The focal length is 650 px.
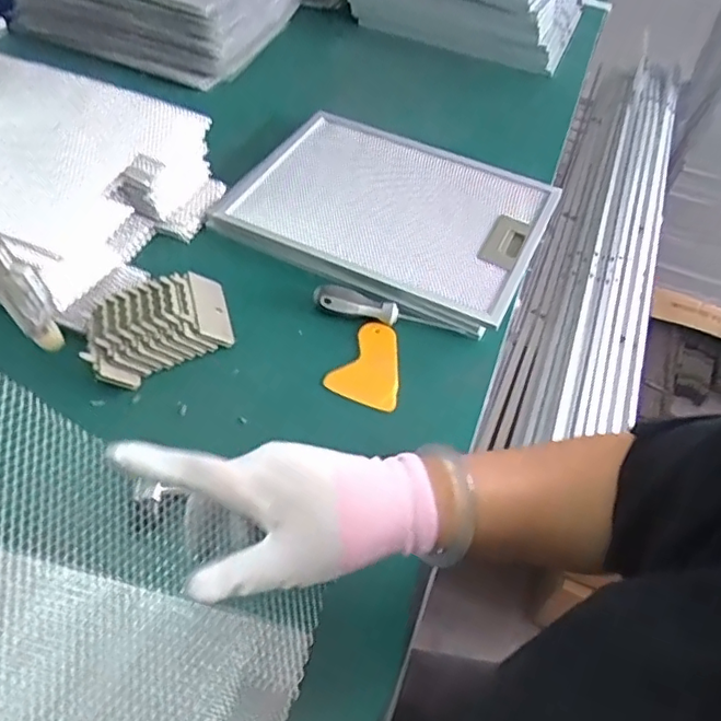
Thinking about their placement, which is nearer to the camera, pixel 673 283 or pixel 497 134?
pixel 497 134

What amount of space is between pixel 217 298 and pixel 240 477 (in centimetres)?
35.3

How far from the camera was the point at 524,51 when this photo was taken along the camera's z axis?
1037mm

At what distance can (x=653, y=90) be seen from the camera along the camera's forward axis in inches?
49.71

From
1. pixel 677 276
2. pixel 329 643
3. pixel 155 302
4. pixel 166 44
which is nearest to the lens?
pixel 329 643

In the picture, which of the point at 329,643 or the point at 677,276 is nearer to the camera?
the point at 329,643

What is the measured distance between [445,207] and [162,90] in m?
0.463

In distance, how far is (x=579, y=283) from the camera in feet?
3.307

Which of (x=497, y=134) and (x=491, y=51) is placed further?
(x=497, y=134)

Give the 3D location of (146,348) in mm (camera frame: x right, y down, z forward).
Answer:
(-198, -11, 601)

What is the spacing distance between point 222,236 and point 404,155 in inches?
10.35

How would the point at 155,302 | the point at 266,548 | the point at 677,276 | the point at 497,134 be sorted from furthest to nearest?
the point at 677,276 → the point at 497,134 → the point at 155,302 → the point at 266,548

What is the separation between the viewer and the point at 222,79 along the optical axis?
927 millimetres

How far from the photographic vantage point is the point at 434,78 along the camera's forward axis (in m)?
1.127

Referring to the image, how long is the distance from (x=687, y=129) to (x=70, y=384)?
1.224m

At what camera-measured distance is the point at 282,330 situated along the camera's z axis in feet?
2.204

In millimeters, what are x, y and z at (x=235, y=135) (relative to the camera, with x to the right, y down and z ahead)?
(-183, -331, 959)

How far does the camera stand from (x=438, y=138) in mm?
1244

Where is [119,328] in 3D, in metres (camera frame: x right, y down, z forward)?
(-0.222, -0.029, 0.599)

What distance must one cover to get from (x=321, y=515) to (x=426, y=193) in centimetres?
59.1

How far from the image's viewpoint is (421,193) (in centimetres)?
85.5

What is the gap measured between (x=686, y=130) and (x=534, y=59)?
425 millimetres

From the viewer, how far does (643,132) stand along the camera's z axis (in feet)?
4.294
